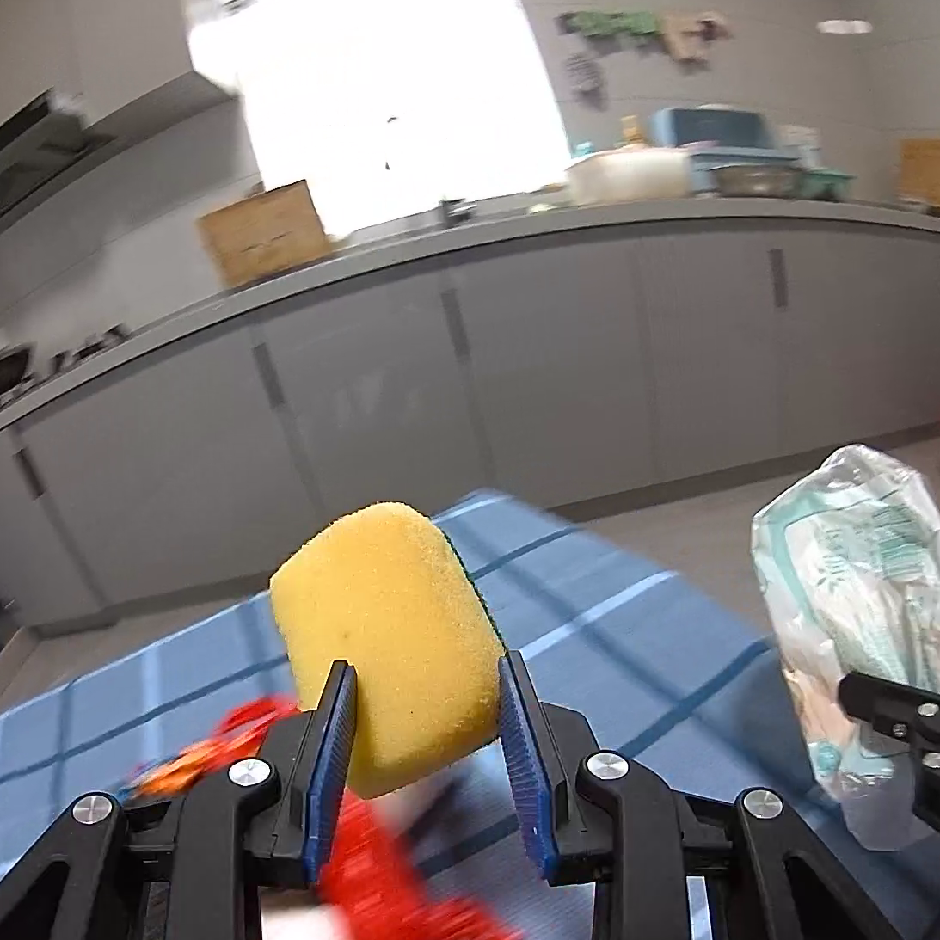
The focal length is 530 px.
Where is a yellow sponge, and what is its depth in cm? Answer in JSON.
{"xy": [376, 592], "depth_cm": 12.8}
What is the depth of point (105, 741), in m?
0.359
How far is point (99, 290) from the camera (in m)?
1.478
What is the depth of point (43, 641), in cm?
156.8
